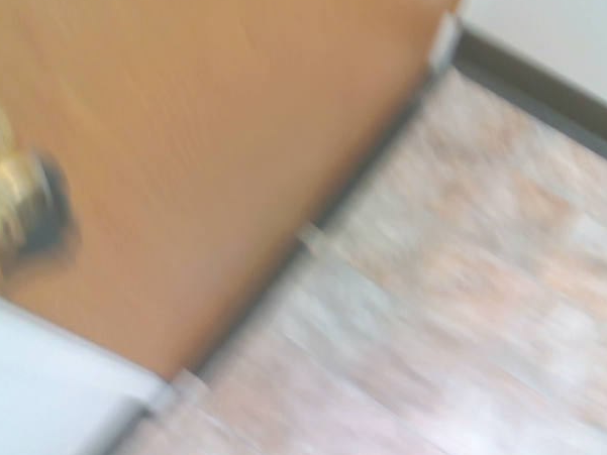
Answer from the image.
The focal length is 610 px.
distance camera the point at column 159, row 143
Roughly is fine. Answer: about 60 cm
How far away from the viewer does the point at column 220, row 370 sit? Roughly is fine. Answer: about 113 cm
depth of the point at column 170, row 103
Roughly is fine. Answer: about 58 cm
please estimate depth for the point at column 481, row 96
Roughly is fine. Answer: about 132 cm
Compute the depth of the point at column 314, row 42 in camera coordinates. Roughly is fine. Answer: about 75 cm
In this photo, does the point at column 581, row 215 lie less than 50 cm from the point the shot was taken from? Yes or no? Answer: no
